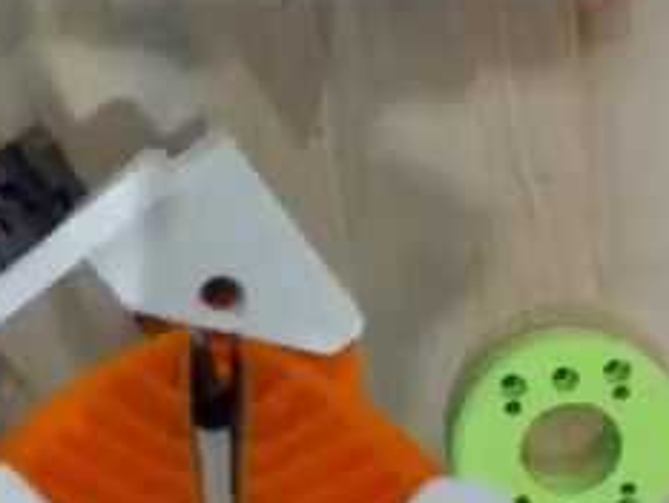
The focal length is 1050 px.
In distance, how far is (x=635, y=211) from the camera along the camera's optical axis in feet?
1.352

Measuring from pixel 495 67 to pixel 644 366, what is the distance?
12.3 cm

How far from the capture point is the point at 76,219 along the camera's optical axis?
8.10 inches

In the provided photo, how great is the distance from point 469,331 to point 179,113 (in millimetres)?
140

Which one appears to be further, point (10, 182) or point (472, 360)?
point (472, 360)

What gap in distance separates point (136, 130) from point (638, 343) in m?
0.210

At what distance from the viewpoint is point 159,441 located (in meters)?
0.165

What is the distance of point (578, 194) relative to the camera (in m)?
0.409

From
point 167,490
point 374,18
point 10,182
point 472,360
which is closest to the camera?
point 167,490

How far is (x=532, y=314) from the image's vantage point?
1.369ft

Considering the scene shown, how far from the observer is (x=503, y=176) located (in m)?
0.405

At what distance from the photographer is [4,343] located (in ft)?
1.325

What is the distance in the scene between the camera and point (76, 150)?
390 mm

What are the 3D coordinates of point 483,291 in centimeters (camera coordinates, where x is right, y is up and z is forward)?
(5.6, -1.6, 41.4)

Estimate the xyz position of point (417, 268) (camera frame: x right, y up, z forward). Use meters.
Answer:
(0.031, -0.007, 0.410)

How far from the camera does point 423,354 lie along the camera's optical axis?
1.370 feet

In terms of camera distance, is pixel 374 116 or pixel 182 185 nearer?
pixel 182 185

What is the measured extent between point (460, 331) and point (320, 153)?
0.292ft

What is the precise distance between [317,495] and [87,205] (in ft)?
0.267

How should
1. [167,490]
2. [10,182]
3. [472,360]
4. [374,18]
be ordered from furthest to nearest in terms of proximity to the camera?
[472,360]
[374,18]
[10,182]
[167,490]

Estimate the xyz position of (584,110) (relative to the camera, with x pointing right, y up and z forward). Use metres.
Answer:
(0.089, 0.051, 0.403)

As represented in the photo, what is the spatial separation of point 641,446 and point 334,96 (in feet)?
0.576

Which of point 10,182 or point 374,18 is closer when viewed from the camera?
point 10,182
